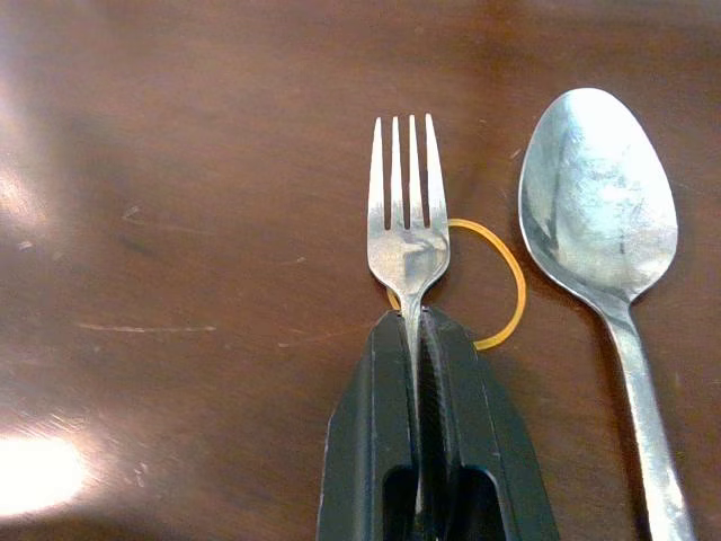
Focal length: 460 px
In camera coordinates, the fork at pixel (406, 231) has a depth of 4.4 in.
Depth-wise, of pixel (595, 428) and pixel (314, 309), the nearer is pixel (595, 428).
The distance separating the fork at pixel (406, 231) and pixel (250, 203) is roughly 1.9 in.
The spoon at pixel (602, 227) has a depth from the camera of 4.7 in.
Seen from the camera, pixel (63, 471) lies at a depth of 3.9 in.
